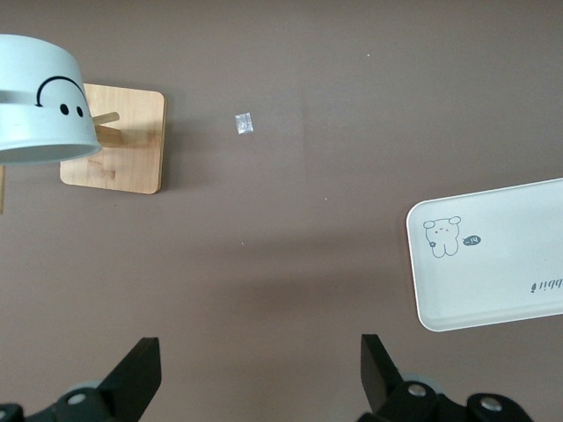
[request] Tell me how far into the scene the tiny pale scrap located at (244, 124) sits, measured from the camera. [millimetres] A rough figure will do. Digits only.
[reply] 531
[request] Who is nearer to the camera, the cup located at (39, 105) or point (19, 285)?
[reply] cup located at (39, 105)
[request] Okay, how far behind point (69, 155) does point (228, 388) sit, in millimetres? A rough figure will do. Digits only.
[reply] 258
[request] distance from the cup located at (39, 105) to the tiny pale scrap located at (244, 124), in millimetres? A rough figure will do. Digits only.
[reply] 303
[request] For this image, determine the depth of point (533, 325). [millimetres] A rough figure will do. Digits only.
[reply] 554
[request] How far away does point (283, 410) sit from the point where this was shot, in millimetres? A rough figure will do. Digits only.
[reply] 587
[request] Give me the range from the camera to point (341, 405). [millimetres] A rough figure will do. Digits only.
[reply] 583
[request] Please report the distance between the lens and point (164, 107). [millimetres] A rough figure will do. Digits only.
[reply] 522
